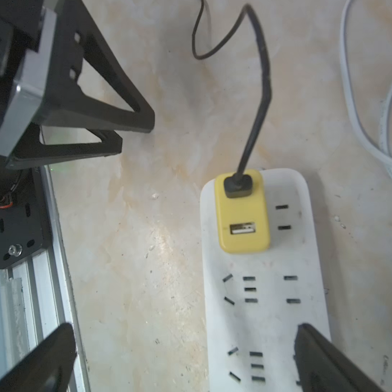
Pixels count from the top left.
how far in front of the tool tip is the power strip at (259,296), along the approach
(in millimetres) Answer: Around 48 mm forward.
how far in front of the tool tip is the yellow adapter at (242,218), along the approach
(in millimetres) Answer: Around 41 mm forward.
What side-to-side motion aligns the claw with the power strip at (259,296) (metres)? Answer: 0.046 m to the right, more or less.
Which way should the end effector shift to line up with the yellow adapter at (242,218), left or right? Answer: Should be right.
